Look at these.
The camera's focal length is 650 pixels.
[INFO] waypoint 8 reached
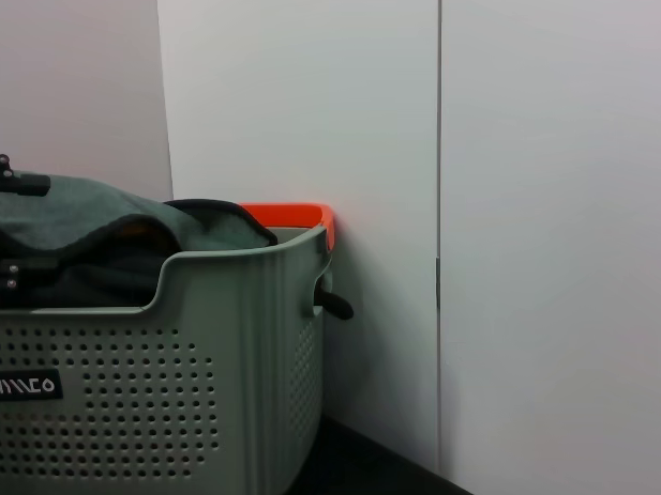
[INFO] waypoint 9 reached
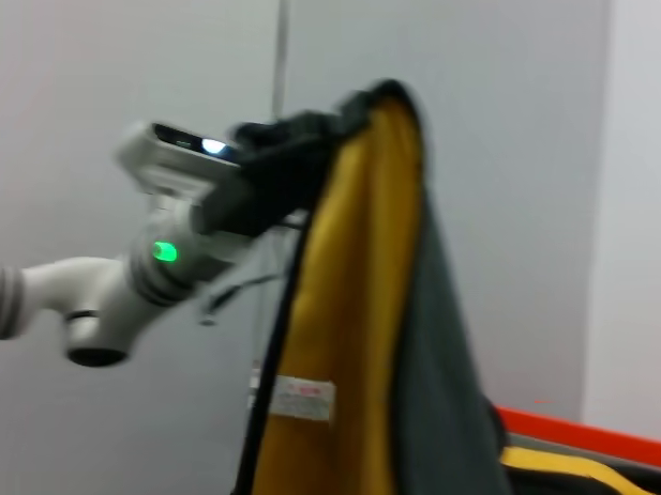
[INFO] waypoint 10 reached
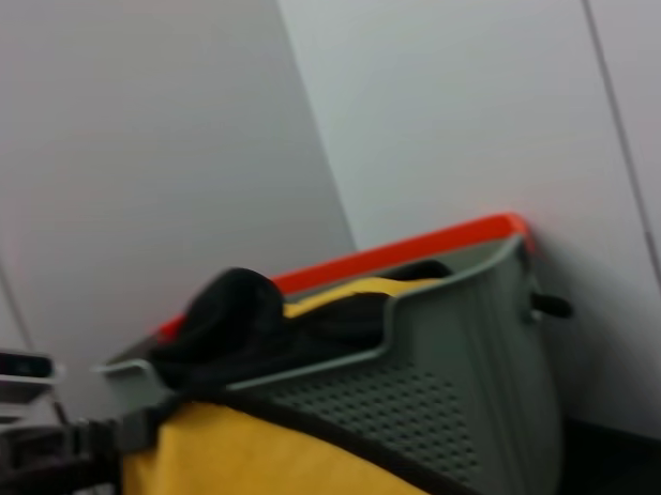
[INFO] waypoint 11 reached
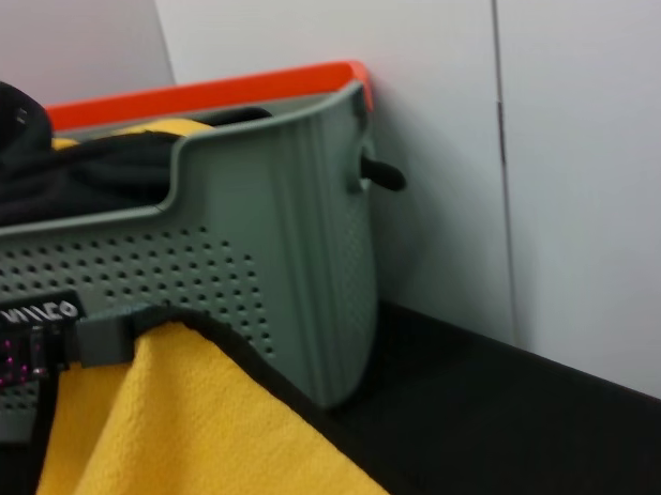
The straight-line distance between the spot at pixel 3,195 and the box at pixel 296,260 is 0.16 m.
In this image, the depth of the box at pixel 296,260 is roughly 0.36 m.
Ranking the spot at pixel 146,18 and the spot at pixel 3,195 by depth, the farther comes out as the spot at pixel 146,18.
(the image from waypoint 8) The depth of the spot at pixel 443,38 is 0.50 m.
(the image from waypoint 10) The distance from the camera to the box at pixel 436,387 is 0.45 m.
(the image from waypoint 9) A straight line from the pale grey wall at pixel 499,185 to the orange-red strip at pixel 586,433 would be 0.29 m long.
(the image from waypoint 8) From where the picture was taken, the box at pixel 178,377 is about 0.43 m away.
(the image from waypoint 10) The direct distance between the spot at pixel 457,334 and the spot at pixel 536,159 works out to 0.23 m.
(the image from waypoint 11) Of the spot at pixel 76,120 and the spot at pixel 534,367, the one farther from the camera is the spot at pixel 76,120.
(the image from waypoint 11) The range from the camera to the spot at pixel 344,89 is 0.39 m.
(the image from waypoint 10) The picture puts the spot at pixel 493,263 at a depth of 0.44 m.
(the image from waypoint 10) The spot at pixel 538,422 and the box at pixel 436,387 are 0.09 m apart.
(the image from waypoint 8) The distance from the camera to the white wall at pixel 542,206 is 0.46 m.
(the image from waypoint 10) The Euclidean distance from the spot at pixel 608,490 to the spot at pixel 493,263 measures 0.20 m.
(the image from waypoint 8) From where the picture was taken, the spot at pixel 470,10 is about 0.48 m away.
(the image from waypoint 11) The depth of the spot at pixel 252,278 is 0.36 m.
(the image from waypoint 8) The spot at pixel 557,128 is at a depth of 0.45 m.
